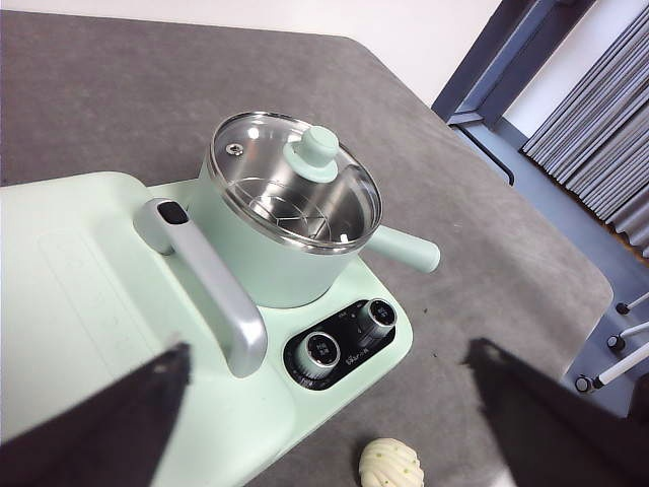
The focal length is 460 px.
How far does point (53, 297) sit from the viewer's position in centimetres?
28.6

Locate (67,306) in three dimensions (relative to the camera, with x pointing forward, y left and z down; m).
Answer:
(0.286, 0.164, 0.039)

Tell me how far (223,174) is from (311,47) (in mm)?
700

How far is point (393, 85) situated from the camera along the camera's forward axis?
3.339 ft

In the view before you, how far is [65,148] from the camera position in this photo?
482 mm

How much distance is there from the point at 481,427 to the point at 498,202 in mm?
493

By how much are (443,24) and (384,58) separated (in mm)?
235

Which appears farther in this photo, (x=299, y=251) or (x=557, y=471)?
(x=299, y=251)

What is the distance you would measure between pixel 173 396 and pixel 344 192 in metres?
0.315

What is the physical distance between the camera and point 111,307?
0.297 meters

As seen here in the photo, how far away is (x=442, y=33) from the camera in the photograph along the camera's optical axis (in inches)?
54.60

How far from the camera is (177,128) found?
586 mm

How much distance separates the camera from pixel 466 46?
1560mm

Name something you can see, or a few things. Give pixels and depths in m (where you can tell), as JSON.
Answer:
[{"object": "ridged bun", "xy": [390, 466], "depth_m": 0.382}, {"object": "steamer", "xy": [289, 213]}]

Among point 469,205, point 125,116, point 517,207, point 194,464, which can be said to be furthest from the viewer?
point 517,207

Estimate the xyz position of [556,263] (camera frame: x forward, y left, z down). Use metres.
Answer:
(0.814, -0.394, 0.034)

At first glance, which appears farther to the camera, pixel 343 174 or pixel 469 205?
pixel 469 205

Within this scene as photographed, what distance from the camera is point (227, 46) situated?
2.581 ft
